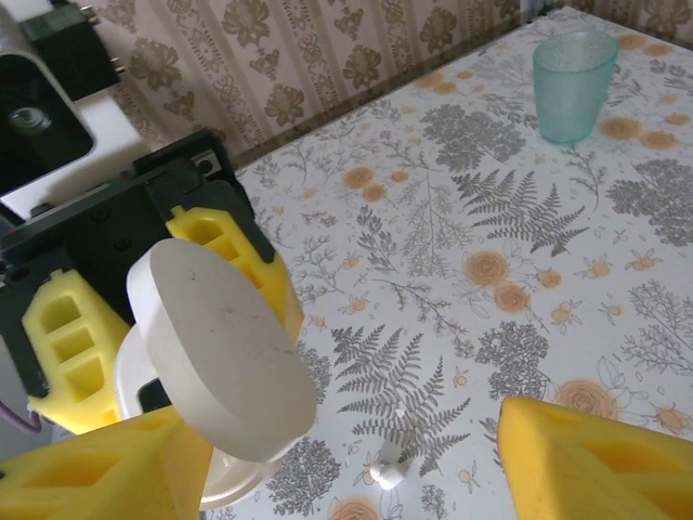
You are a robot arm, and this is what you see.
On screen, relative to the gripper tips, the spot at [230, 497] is lower.
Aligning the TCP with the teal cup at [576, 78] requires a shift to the right.
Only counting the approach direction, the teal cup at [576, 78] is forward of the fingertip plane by 14.5 inches.
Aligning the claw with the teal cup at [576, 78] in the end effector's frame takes 8.7 inches right and 2.3 inches up.
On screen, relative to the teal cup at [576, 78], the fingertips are lower.
